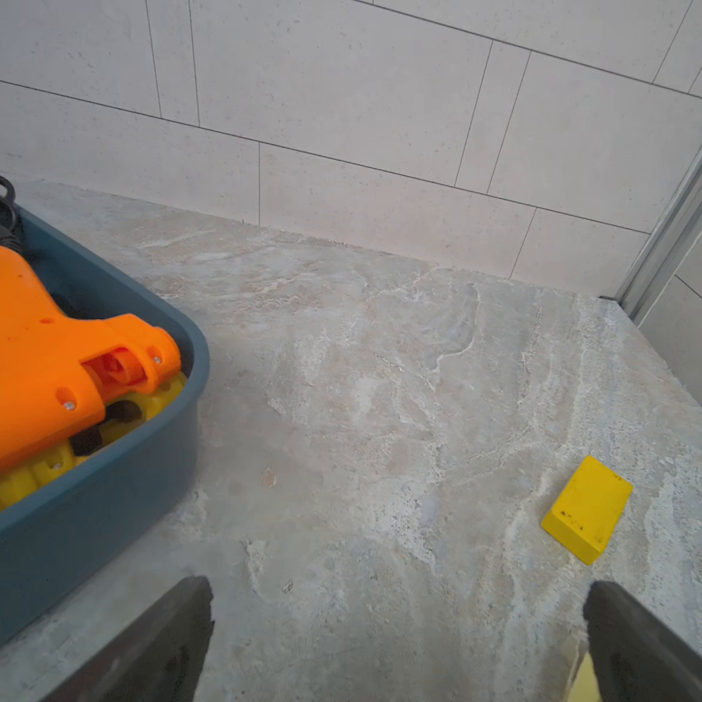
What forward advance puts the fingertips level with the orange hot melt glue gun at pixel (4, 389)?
5.0 cm
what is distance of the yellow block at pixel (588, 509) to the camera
22.3 cm
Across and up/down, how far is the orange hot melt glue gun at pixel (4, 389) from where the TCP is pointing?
left: 13.0 cm / up: 2.5 cm
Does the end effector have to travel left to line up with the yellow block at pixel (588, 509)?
no
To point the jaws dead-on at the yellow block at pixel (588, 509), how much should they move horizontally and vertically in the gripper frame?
right: 10.7 cm / down: 7.7 cm
